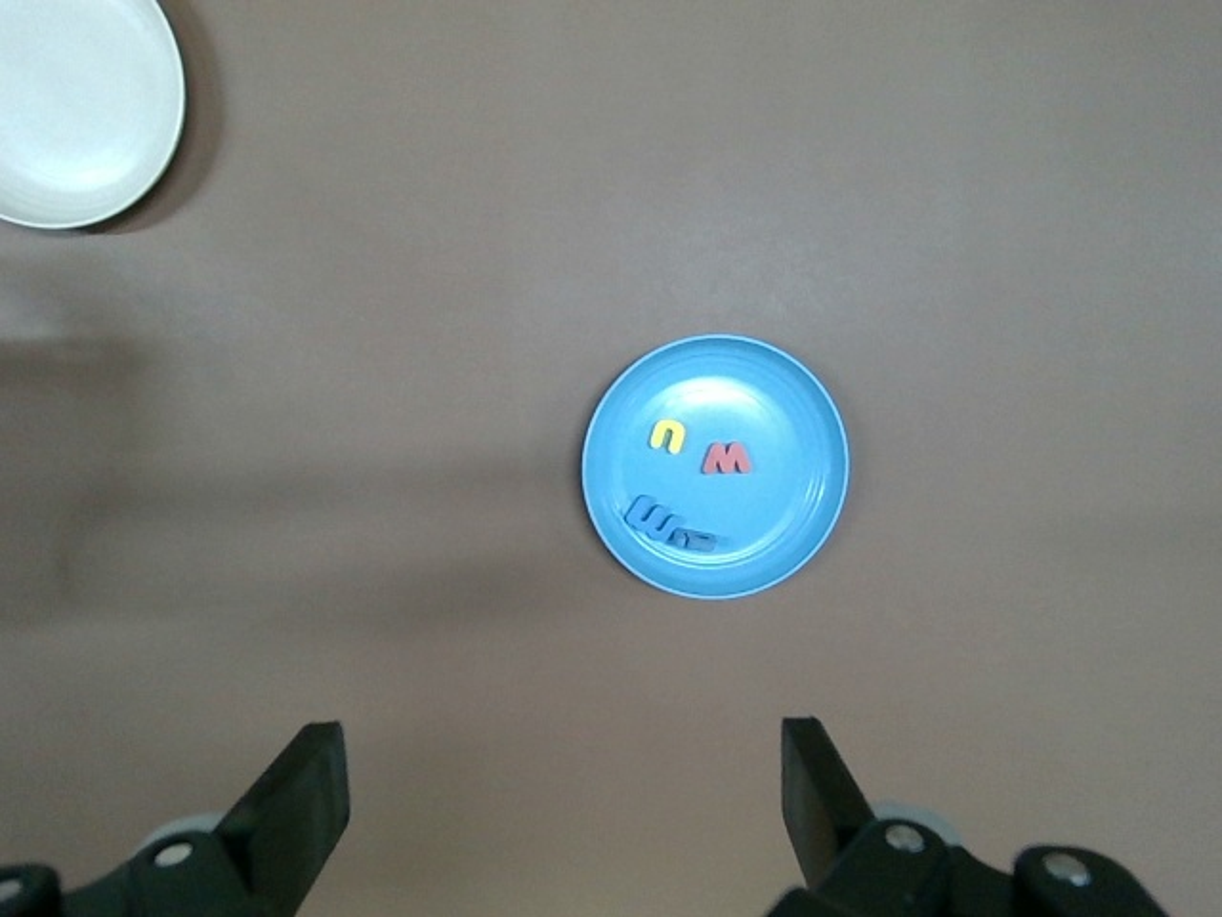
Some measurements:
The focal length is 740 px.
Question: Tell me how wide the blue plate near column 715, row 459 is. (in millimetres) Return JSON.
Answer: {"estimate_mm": 197}

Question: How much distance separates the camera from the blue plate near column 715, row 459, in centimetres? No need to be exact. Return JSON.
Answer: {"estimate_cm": 56}

